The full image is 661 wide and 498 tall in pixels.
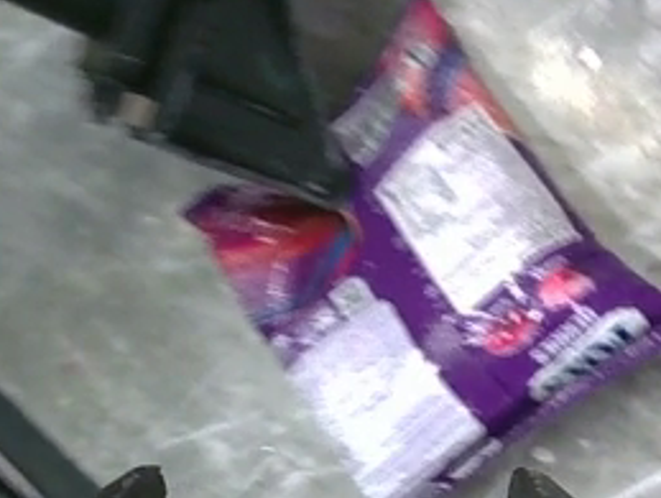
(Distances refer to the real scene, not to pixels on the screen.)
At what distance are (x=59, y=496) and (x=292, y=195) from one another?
0.176 meters

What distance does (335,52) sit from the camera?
1.307 feet

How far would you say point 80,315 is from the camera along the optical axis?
433 mm

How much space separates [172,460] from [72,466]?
0.050m

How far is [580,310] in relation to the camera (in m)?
0.319

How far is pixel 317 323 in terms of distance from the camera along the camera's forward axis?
0.362 m

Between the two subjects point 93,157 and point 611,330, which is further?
point 93,157

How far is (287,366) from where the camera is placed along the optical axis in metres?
0.366

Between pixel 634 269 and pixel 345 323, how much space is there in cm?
10.3

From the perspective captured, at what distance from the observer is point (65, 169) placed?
1.447 feet

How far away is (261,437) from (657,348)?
157mm

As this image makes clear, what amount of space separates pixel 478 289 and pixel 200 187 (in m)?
0.136

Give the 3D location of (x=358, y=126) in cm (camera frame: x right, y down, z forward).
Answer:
(1.0, -4.4, 37.2)

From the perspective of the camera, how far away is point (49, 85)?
0.447 meters

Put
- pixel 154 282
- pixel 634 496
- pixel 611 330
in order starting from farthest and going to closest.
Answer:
1. pixel 154 282
2. pixel 634 496
3. pixel 611 330

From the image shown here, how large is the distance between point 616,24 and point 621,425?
0.141m

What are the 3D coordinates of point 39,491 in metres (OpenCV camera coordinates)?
(-0.128, 0.107, 0.436)

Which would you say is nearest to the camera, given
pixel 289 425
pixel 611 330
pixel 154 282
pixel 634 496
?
pixel 611 330

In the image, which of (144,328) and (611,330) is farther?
(144,328)

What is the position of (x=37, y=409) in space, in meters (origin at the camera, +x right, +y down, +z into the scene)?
(-0.128, 0.071, 0.439)

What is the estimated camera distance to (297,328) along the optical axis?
366mm

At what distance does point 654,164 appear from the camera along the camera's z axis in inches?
13.82

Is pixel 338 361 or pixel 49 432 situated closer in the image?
pixel 338 361
